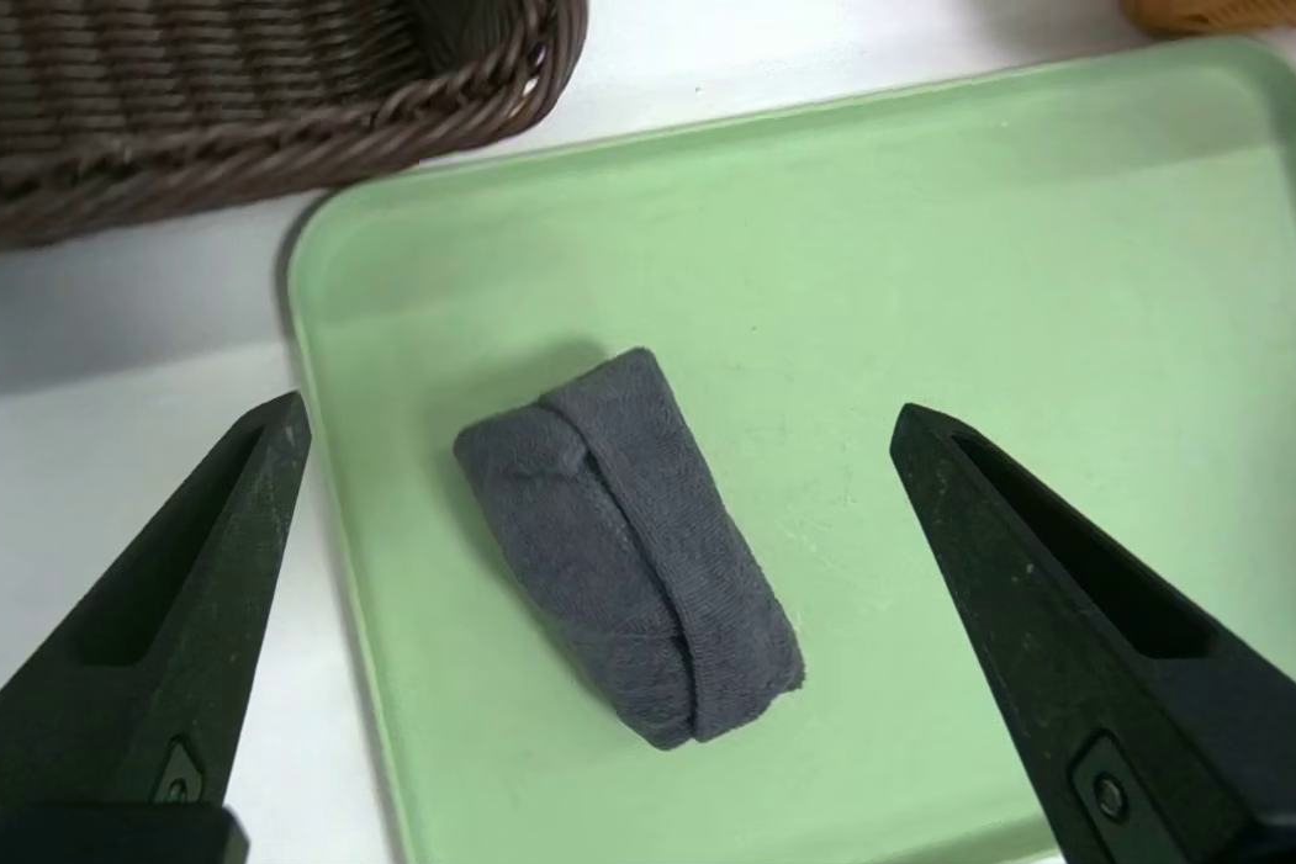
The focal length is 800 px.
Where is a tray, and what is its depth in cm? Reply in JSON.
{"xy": [1011, 248], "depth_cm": 29.3}
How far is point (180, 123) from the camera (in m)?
0.26
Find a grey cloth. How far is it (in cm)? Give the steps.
Pixel: (628, 556)
Edge pixels: (547, 394), (720, 734)
Span in pixels = sqrt((720 - 547)**2 + (734 - 394)**2) = 381 px
True span ~ 10.8 cm
Distance from the camera = focal length * true span / span in pixels = 800 * 10.8 / 381 = 22.7 cm
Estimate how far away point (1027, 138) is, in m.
0.30
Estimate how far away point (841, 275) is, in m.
0.29
